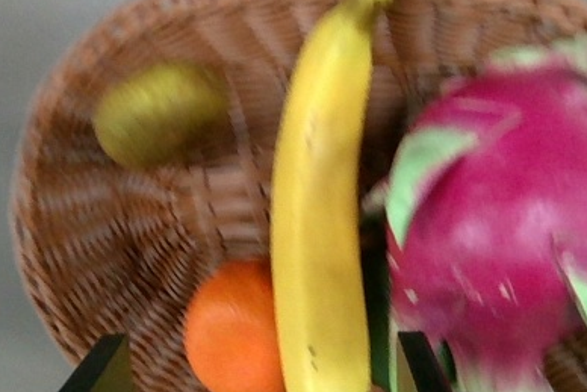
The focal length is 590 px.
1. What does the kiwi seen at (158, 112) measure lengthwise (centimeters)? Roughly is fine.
Roughly 7 centimeters.
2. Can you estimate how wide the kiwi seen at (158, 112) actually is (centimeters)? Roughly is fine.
Roughly 5 centimeters.
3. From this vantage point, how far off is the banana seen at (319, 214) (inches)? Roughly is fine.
Roughly 10 inches.
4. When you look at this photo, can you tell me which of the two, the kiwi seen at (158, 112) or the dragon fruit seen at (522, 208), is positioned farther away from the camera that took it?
The kiwi.
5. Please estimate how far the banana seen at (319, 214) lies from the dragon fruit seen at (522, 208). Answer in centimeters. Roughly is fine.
Roughly 9 centimeters.
